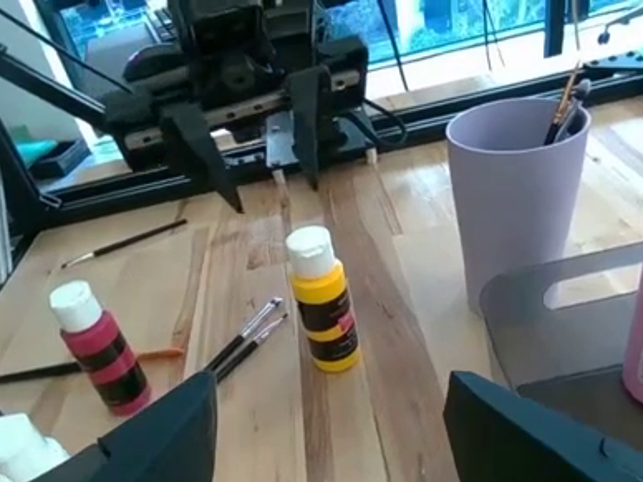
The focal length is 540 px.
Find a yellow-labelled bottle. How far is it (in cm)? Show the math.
Pixel: (320, 284)
Edges: (298, 305), (348, 293)
Apparent size = √((348 - 298)² + (305 - 293)²) = 51 px
True size ≈ 3.1 cm
Depth = focal length × true size / apparent size = 540 × 3.1 / 51 = 32.8 cm
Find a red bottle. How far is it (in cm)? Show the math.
Pixel: (91, 337)
Edges: (77, 361), (122, 334)
Apparent size = √((122 - 77)² + (361 - 334)²) = 52 px
True size ≈ 3.2 cm
Depth = focal length × true size / apparent size = 540 × 3.2 / 52 = 33.2 cm
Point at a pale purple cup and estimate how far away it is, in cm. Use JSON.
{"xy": [516, 176], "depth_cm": 28.3}
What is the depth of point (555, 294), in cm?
28.7
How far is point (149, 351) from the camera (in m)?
0.417
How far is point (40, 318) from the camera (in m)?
0.494
